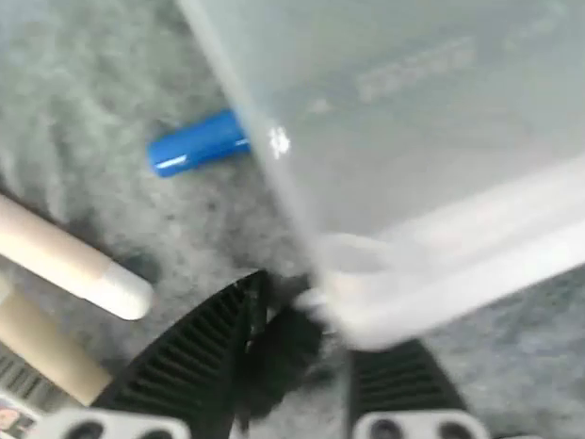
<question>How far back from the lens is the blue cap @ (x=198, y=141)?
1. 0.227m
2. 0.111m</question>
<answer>2</answer>
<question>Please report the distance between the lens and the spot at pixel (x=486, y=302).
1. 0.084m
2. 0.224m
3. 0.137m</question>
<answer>3</answer>
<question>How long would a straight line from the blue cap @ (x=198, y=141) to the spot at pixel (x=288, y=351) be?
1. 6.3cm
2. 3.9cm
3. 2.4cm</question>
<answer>1</answer>
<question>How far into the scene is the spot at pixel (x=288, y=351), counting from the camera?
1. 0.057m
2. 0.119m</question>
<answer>2</answer>
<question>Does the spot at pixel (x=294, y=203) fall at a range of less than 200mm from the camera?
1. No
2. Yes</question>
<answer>2</answer>
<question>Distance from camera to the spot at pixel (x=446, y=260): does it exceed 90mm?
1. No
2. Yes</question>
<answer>2</answer>
